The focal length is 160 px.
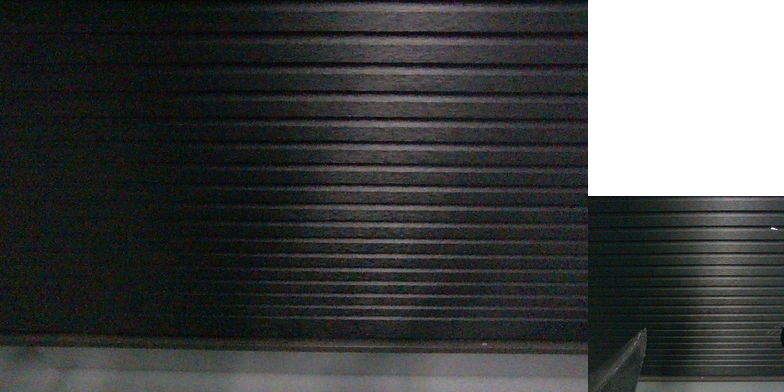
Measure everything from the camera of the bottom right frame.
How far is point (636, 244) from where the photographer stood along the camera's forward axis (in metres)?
0.293

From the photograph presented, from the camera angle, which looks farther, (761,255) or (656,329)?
(656,329)

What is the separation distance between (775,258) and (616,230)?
11.11 inches

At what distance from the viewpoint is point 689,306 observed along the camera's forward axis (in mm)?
353

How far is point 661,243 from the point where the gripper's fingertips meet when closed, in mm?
229

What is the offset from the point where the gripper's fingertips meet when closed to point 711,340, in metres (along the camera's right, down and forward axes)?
(0.048, 0.092, 0.302)

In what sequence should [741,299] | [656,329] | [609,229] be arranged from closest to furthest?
1. [609,229]
2. [741,299]
3. [656,329]

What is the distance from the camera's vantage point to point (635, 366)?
85 mm

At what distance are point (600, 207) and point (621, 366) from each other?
0.282 metres

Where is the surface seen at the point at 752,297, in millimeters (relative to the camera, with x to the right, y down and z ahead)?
(139, 7, 335)

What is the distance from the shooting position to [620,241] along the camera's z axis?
294 millimetres

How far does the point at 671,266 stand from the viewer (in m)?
0.311

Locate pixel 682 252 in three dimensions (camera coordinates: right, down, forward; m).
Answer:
(-0.007, -0.074, 0.297)

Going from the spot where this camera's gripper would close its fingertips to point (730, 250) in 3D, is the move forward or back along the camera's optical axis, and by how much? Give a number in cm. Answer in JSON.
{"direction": "forward", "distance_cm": 18.8}

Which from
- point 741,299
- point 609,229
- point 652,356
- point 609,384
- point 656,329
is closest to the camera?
point 609,384

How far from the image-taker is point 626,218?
10.83 inches

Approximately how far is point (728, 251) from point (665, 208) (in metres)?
0.127

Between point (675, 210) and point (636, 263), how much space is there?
0.116 m

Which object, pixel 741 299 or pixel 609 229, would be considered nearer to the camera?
pixel 609 229

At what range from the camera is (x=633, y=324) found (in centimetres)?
38.1

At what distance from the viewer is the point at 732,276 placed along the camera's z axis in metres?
0.312

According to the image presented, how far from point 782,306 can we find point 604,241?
14.73 inches

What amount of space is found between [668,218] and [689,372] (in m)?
0.404

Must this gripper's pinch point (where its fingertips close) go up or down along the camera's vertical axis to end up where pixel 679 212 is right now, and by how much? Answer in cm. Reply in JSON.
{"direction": "up", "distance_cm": 15.8}

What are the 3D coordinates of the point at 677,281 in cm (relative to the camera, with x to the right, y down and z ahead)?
(-1.5, -2.4, 32.4)

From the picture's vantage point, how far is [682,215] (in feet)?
0.880

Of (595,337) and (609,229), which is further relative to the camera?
(595,337)
